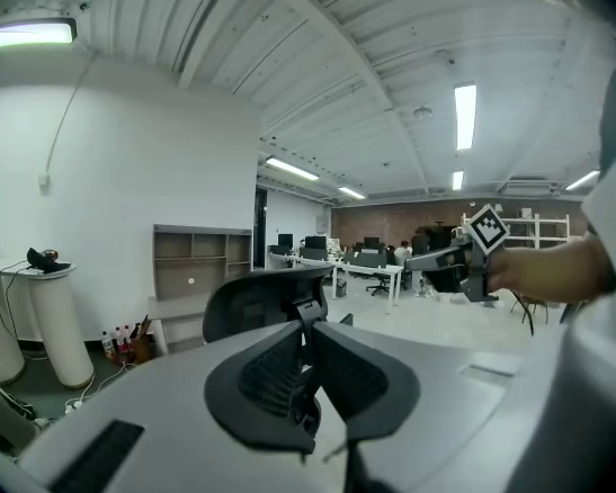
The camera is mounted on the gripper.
(1) Work out how far the spot at (x=398, y=231) is from the camera's viewpoint.
Solution: Around 5.20 m.
(2) Tell me the distance between the spot at (x=240, y=193) and the spot at (x=224, y=180).
Solution: Around 0.22 m.
(3) Distance to the spot at (x=275, y=243) exceeds distance to the spot at (x=300, y=83) by how much?
Solution: Around 3.64 m.
(4) Depth of the spot at (x=270, y=205) from the viewer?
Solution: Around 4.90 m.
